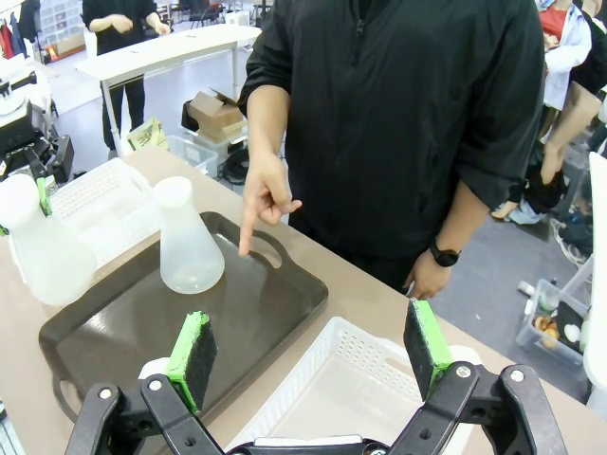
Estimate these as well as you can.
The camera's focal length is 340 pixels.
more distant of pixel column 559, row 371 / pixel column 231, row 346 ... Pixel column 559, row 371
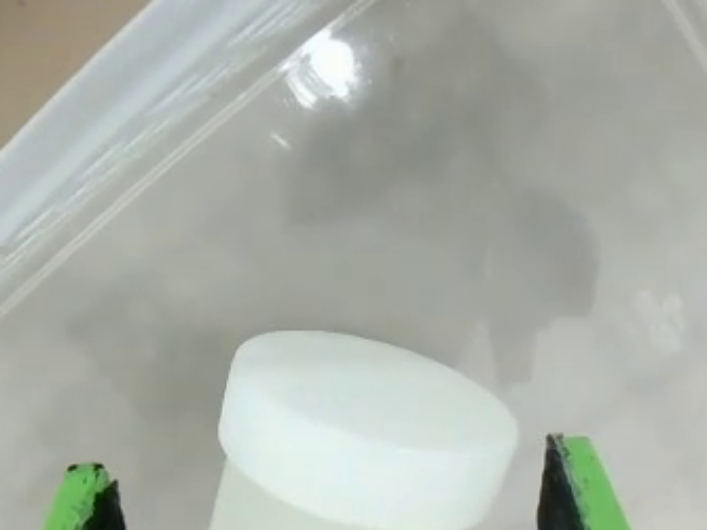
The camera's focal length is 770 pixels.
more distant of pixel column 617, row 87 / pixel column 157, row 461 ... Pixel column 157, row 461
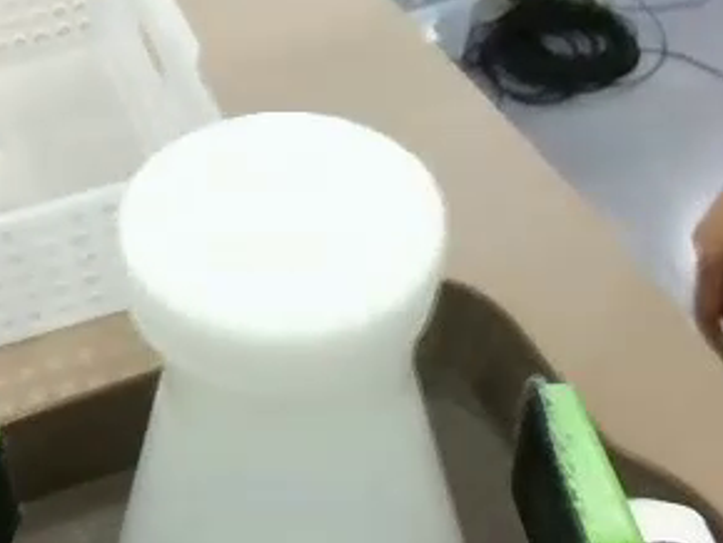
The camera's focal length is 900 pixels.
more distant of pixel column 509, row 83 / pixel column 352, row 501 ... Pixel column 509, row 83
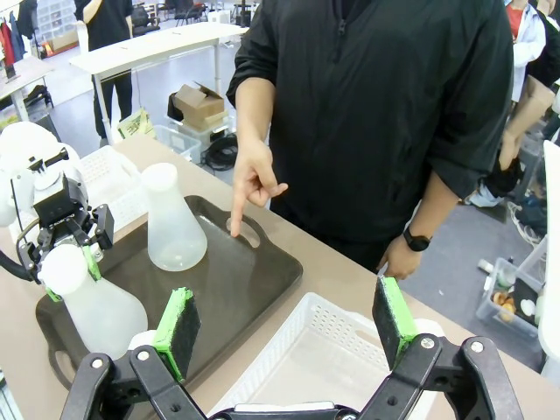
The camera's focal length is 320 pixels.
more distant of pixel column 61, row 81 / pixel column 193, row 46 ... Pixel column 61, row 81
